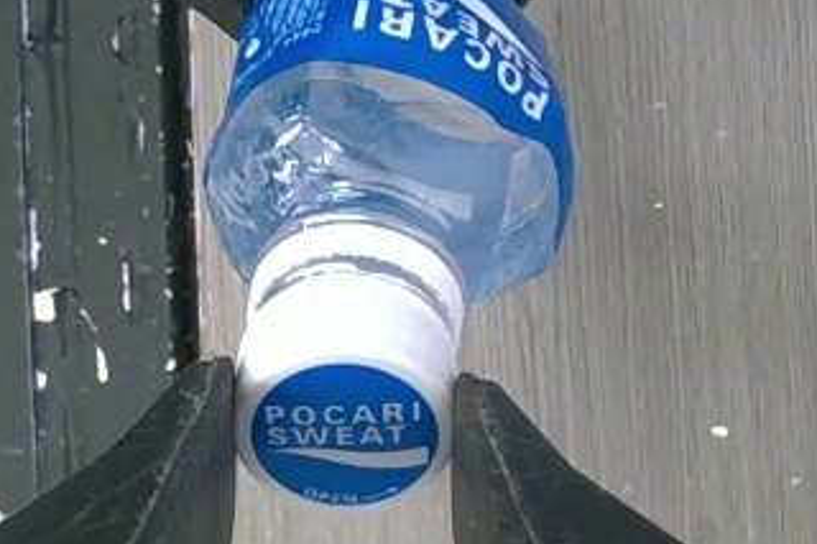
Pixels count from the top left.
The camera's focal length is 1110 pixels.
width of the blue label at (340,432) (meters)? about 0.023 m
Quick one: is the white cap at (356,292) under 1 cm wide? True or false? false
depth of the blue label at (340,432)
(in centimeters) about 13.7 cm
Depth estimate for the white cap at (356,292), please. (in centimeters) about 14.3 cm
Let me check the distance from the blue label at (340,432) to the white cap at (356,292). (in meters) about 0.018 m
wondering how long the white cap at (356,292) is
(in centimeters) about 3.9 cm
